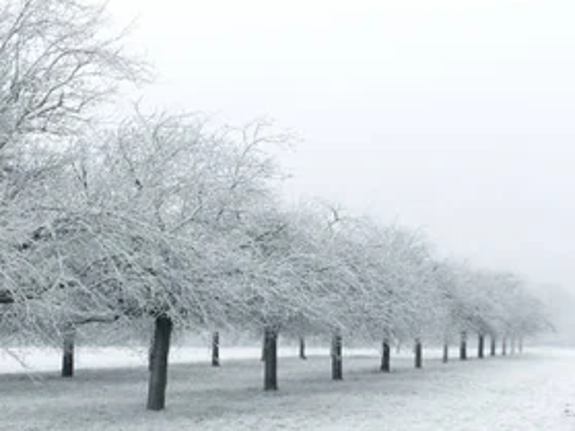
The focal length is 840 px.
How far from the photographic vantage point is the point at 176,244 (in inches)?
639

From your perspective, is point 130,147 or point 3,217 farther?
point 130,147

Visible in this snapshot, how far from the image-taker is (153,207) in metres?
17.7

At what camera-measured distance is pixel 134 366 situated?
4367cm

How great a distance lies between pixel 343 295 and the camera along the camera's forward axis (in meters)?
26.2

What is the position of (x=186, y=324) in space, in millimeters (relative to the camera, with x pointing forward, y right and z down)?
(20197, -2467, 2666)

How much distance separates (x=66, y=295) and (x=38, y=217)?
6.63 ft

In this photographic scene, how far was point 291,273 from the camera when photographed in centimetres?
2218

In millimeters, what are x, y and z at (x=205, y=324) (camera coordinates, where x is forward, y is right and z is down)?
(20063, -1999, 2641)

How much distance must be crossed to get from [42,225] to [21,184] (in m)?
1.15

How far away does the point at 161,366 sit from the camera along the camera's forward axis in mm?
21842

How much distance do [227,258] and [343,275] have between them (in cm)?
794

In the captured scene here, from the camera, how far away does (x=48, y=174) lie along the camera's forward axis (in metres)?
14.3

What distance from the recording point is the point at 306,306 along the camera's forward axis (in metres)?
21.4

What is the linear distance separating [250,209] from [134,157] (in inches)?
165

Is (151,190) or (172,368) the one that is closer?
(151,190)

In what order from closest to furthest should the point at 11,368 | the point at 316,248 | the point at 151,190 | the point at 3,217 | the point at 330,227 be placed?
the point at 3,217 → the point at 151,190 → the point at 316,248 → the point at 330,227 → the point at 11,368

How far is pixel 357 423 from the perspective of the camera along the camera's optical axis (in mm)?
20185

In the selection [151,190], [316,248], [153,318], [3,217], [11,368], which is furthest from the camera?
[11,368]

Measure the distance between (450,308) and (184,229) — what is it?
106 feet

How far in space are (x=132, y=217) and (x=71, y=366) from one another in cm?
2182

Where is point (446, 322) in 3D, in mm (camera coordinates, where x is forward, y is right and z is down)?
(45480, 8305, 5689)

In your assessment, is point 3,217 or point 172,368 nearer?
point 3,217
